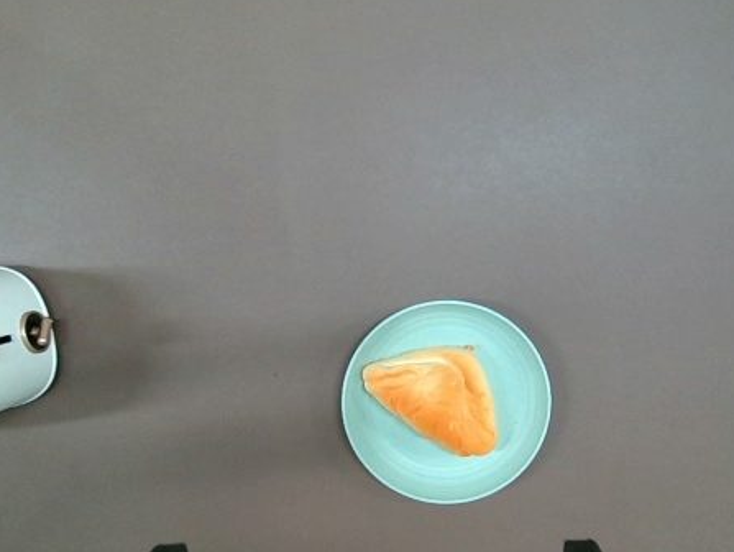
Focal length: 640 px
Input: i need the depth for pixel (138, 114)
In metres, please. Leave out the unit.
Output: 0.624
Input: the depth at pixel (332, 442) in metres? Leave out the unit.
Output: 0.626
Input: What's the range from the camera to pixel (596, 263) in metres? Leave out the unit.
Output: 0.591
